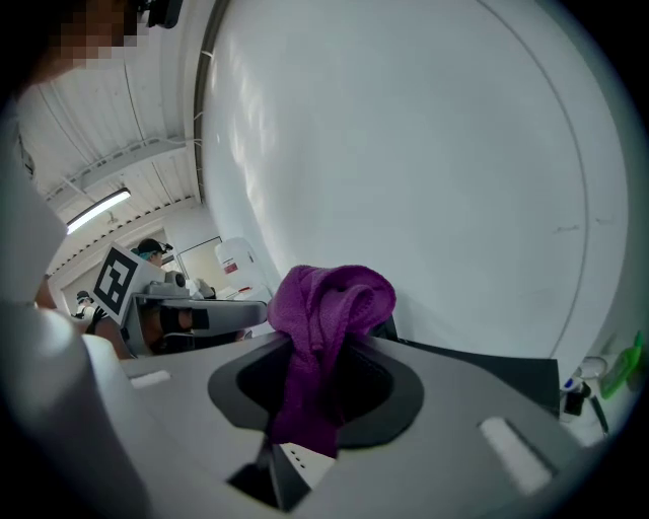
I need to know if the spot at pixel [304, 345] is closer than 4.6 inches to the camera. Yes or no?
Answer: yes
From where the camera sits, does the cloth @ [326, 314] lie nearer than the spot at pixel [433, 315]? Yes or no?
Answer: yes
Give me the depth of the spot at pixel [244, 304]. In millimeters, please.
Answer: approximately 138 millimeters
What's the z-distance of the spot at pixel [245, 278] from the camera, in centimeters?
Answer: approximately 122.9 centimeters
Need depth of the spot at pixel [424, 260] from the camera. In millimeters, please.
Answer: approximately 273 millimeters
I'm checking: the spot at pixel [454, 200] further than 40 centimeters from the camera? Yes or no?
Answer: no
